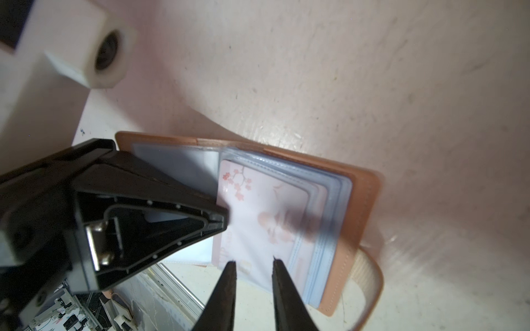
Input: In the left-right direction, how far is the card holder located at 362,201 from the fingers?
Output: Right 52 mm.
